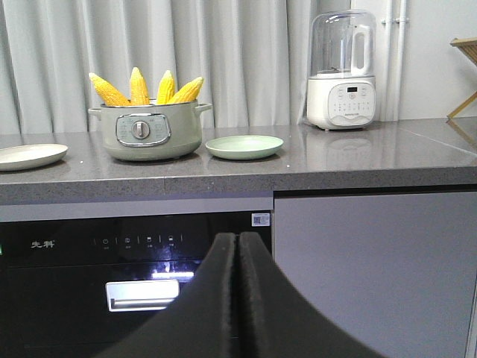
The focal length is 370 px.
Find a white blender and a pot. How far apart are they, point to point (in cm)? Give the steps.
White blender: at (341, 91), depth: about 114.2 cm
Pot: at (153, 132), depth: about 82.6 cm
Gap across the image: about 53.1 cm
Depth gap = 114.2 - 82.6 = 31.6 cm
Total distance = sqrt(gap across the image^2 + depth gap^2) = sqrt(53.1^2 + 31.6^2) = 61.8 cm
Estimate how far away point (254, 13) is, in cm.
129.2
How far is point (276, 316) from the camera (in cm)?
7.2
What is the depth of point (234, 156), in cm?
85.2
